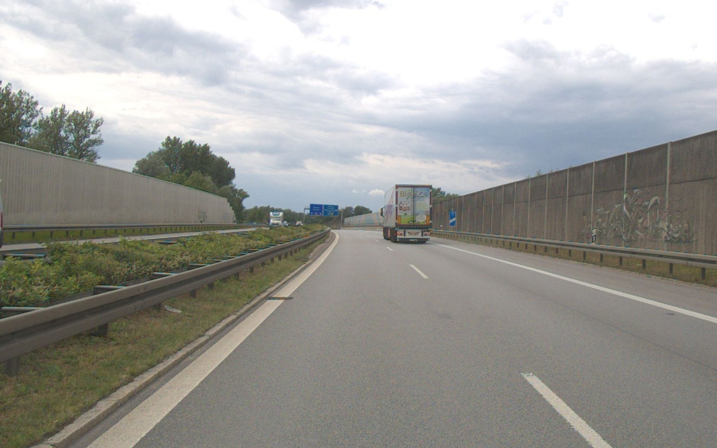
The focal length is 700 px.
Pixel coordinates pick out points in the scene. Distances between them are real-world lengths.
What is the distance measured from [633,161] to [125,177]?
1497 inches

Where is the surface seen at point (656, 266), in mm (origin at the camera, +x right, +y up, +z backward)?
(9769, -1335, -22717)

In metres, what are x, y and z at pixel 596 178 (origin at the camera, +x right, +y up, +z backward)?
(11.01, 2.02, -32.04)

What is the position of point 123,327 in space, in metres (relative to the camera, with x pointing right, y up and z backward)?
(-2.77, -1.16, -8.45)

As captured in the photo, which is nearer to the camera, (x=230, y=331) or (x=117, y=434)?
(x=117, y=434)

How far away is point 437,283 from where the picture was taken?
1782cm

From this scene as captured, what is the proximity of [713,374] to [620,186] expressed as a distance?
2332 centimetres

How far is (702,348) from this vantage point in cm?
847

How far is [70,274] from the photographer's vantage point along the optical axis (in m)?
7.62

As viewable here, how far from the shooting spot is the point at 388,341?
29.6 ft

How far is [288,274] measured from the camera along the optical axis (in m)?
19.0

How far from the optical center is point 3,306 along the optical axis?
619 centimetres

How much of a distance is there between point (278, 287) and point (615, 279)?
31.6 ft

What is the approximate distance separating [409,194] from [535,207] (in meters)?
9.32

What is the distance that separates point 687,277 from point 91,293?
16.1 meters

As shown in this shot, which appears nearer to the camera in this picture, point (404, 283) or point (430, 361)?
point (430, 361)

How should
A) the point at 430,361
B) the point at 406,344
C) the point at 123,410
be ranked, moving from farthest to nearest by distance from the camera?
the point at 406,344 → the point at 430,361 → the point at 123,410

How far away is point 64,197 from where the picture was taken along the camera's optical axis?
137 feet

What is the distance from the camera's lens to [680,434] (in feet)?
16.6

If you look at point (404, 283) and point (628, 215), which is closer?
point (404, 283)

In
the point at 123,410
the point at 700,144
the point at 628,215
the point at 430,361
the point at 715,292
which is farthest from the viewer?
the point at 628,215

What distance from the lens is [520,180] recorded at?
46881 mm

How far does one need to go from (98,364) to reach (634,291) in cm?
1229
